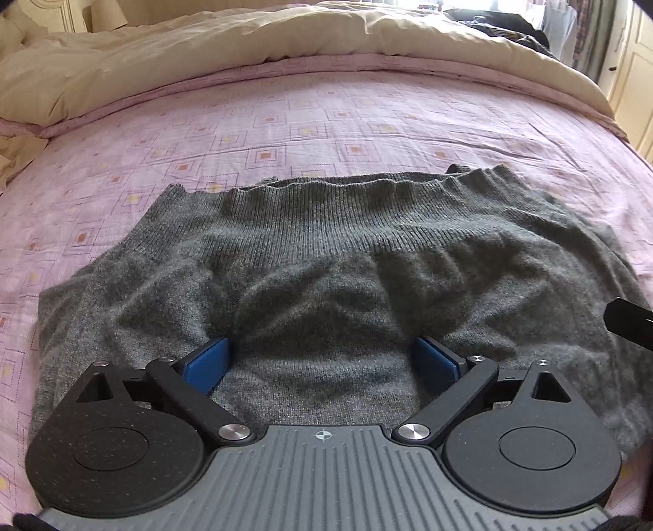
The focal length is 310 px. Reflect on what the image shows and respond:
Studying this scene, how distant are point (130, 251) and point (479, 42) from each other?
0.658 metres

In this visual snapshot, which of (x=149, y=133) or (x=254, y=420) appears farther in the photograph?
(x=149, y=133)

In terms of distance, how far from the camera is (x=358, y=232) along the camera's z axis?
16.9cm

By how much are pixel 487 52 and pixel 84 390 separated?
704 millimetres

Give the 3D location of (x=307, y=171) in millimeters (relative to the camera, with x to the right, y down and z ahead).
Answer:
(-12, -79, 230)

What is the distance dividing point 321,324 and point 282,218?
0.250ft

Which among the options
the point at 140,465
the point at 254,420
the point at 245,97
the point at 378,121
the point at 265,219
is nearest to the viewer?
the point at 140,465

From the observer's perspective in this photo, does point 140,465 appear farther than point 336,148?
No

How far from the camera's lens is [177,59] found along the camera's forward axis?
1.188 feet

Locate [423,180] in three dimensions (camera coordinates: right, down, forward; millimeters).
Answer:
(72, -65, 202)

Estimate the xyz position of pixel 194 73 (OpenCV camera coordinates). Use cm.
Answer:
(-21.1, -32.8, 39.0)

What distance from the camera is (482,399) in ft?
0.255

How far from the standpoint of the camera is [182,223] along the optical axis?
0.568 feet

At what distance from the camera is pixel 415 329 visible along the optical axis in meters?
0.131

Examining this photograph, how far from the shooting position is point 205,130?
295mm

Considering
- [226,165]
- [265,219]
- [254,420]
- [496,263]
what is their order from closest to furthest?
[254,420] → [496,263] → [265,219] → [226,165]

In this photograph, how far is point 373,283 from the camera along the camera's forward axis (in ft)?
0.452

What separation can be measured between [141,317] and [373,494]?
13.0 cm

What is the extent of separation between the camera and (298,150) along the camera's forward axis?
251mm

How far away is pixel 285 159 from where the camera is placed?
0.243m

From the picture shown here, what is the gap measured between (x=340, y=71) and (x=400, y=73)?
0.346ft

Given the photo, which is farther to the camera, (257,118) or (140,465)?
(257,118)

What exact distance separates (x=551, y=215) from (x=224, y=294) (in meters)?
0.226
